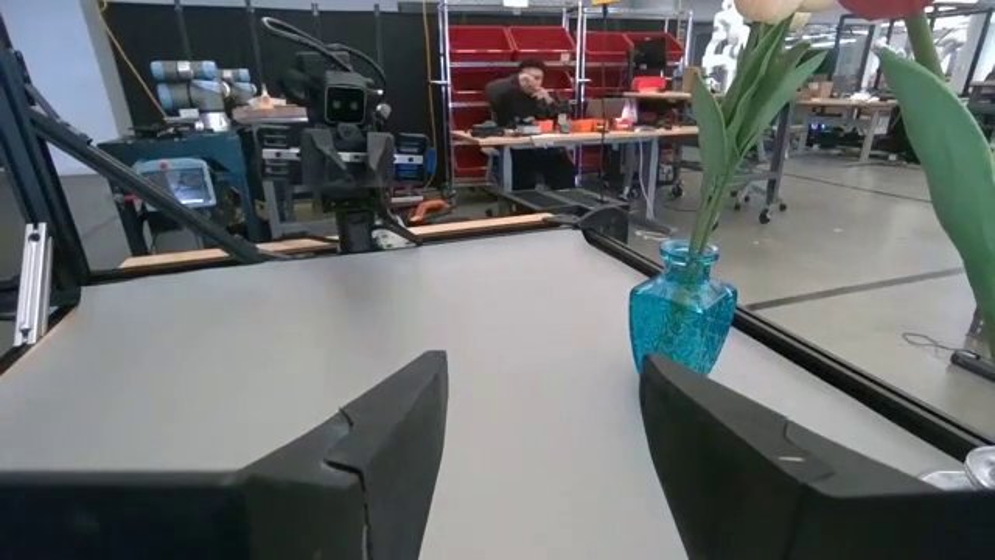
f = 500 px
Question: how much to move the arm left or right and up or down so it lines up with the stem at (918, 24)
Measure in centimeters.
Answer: 9.6 cm to the right, 7.3 cm up

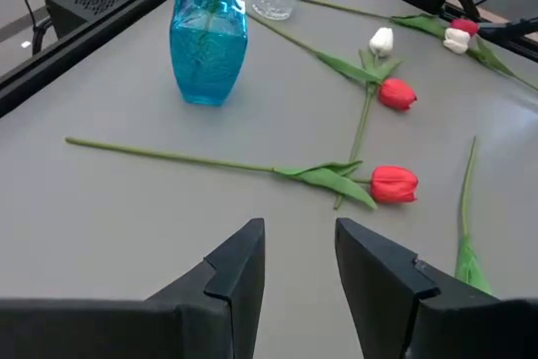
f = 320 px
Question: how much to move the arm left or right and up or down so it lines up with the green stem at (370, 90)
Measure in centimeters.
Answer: 11.8 cm to the right, 2.5 cm up

